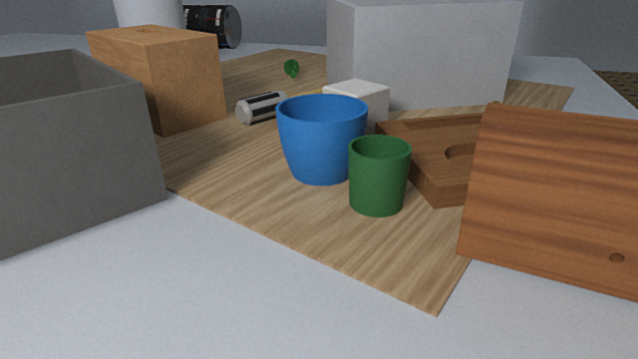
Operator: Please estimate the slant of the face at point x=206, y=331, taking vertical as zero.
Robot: 90 deg
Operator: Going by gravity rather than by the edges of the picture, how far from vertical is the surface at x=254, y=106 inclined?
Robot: 37 deg
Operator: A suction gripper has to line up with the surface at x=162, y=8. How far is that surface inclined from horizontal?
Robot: 90 deg
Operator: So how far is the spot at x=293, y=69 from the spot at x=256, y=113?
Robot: 15.1cm
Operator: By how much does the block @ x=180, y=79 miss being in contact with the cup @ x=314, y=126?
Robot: 10.4cm
